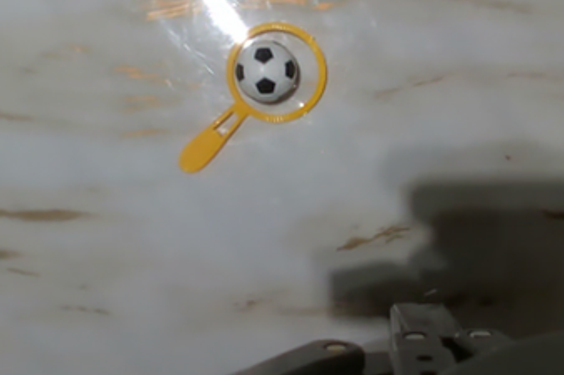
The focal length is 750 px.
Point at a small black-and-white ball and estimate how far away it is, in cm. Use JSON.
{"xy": [267, 69], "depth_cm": 42.1}
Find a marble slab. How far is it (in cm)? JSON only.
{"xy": [541, 172], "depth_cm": 45.8}
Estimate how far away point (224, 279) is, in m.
0.465
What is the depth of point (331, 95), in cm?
45.5
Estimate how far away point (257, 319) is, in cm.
46.7
